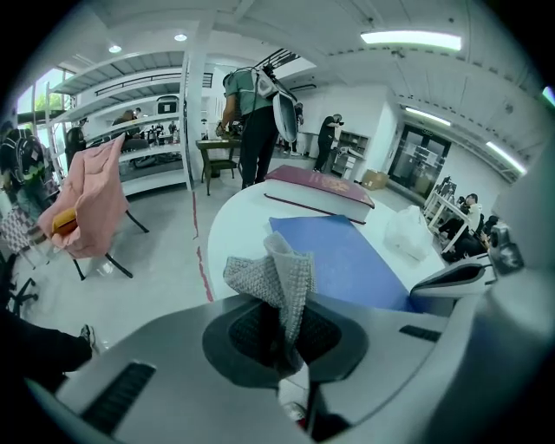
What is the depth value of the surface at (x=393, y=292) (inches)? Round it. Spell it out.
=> five inches
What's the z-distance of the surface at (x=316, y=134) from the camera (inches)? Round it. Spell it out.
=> one hundred twenty-eight inches
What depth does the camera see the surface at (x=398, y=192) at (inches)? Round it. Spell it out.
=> one hundred thirty-nine inches
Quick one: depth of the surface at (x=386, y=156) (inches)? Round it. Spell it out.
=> one hundred twenty-three inches
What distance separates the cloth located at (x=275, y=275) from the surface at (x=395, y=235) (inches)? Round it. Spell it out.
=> ten inches
